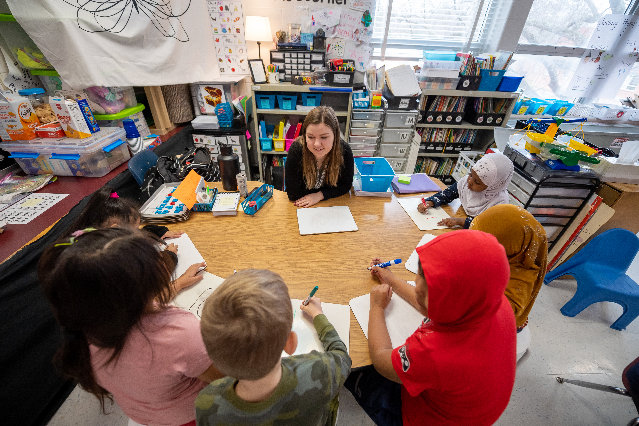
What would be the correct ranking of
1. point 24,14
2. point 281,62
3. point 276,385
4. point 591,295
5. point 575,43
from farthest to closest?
point 575,43, point 281,62, point 591,295, point 24,14, point 276,385

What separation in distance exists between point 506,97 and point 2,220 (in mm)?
3880

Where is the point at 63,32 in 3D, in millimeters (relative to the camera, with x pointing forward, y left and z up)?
(1436, 1441, 1019)

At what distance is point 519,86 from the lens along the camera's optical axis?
303cm

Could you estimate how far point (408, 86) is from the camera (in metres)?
2.45

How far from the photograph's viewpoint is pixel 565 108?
2.94m

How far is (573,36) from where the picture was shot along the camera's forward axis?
9.23ft

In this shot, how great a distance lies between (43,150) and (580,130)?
4780 mm

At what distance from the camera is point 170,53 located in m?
2.01

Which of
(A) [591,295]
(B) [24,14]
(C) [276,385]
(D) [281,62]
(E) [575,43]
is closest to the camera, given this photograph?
(C) [276,385]

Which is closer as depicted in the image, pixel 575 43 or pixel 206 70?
pixel 206 70

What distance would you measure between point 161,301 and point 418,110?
2.70 metres

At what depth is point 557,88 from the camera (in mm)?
3135

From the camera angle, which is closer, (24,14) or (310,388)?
(310,388)

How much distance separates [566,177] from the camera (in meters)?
1.70

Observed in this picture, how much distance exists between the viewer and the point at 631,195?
1.62m

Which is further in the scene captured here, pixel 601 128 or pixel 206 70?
pixel 601 128

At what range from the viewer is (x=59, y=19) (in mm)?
1402

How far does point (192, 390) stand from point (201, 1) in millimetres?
2900

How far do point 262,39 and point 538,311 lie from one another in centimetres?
310

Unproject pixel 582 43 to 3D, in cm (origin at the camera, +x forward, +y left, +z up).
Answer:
(285, -294, 189)

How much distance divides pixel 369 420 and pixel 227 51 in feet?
10.3

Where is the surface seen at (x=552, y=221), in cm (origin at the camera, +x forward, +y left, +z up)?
(194, -178, -6)
